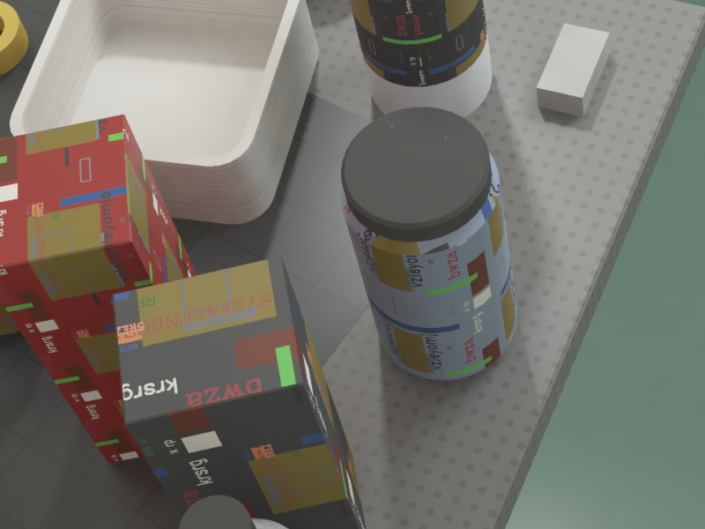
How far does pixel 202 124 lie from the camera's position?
0.98 metres

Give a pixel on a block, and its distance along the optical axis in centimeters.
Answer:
(573, 70), 94.3 centimeters

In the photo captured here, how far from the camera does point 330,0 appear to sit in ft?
3.38

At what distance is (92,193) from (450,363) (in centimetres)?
22.9

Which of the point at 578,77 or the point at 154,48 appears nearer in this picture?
the point at 578,77

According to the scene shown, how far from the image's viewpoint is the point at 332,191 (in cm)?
94.6

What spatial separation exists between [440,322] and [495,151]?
6.78 inches

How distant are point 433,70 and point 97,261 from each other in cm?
28.4

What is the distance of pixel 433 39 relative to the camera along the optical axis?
893 millimetres

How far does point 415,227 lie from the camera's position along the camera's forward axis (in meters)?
0.74

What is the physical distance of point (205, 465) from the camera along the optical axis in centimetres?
69.2

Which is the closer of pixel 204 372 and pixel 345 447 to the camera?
pixel 204 372

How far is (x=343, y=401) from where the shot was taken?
0.87 meters

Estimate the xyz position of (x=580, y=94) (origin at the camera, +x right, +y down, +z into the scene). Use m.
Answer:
(0.135, -0.100, 0.933)

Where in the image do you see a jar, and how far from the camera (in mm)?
(431, 241), 752 mm

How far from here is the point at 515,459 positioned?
83.4 cm

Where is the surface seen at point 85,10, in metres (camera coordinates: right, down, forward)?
(-0.169, -0.162, 1.004)

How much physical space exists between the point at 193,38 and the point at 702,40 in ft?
1.06

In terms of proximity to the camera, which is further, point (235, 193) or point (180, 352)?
point (235, 193)
